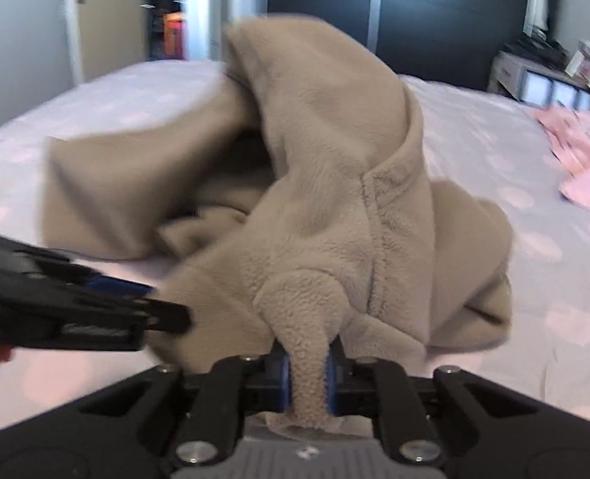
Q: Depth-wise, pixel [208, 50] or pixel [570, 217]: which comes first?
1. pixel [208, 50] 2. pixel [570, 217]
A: 2
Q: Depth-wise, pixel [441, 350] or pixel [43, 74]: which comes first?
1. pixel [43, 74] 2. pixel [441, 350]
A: 2
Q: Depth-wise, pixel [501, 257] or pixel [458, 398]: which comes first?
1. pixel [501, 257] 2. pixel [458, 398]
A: 2
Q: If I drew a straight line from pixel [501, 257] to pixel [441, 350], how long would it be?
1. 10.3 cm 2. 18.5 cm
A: 1
